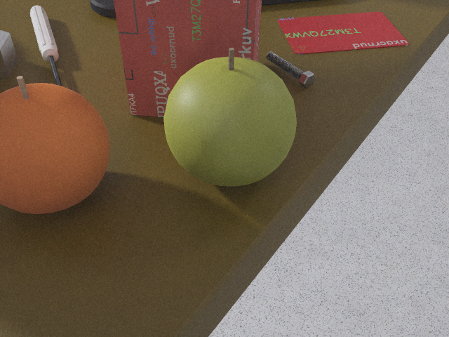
1. Need the closer of point (x=395, y=232) and the screwdriver seen at (x=45, y=39) to the camera.
That's the screwdriver seen at (x=45, y=39).
2. Quick one: depth of the card seen at (x=341, y=33), in cm? A rough figure will do.
Approximately 37 cm.
3. How far does the bolt seen at (x=292, y=70) lie from the point of view of this shot, in cm? A rough figure will do.
Roughly 33 cm from the viewpoint.
4. At what distance from the camera does point (x=261, y=50) appear, in cm? A rough figure will do.
Point (x=261, y=50) sits about 36 cm away.
5. Depth estimate for point (x=137, y=274), please. Report lengths in cm. A rough figure will do.
Depth: 22 cm.
6. From the viewpoint of this shot, is point (x=255, y=255) under 40 cm away? (yes/no)
Yes
7. Of point (x=90, y=167) and point (x=401, y=231), which sits deeper in the scene?
It would be point (x=401, y=231).
